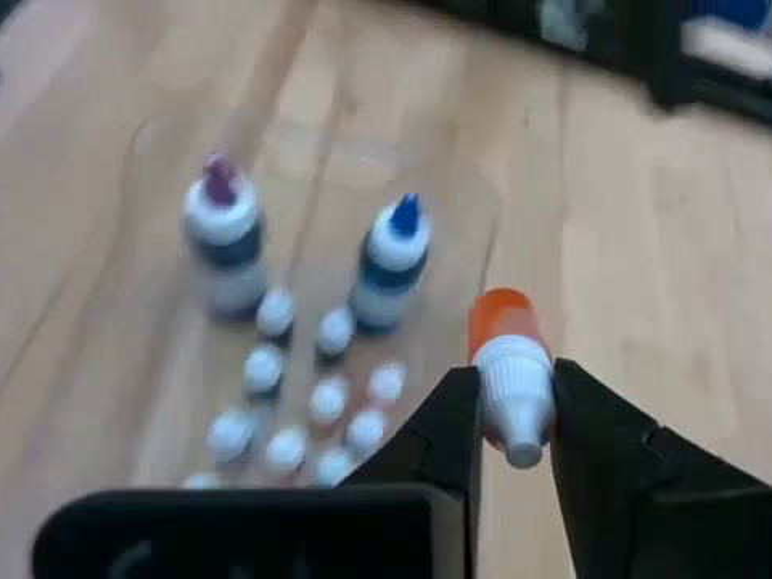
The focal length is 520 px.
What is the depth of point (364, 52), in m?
0.450
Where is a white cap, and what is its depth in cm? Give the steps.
Pixel: (287, 447)
Opposite edges: (287, 428), (287, 473)
Size in the image = 473 - 428 = 45 px
True size: about 2.2 cm
Depth = focal length * true size / size in the image = 520 * 2.2 / 45 = 25.4 cm
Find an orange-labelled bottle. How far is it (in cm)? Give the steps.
Pixel: (509, 353)
Opposite edges: (481, 386), (551, 368)
Size in the image = sqrt((551 - 481)^2 + (386 - 368)^2) = 72 px
True size: about 1.4 cm
Depth = focal length * true size / size in the image = 520 * 1.4 / 72 = 10.1 cm
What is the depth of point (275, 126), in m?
0.382
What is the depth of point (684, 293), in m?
0.418
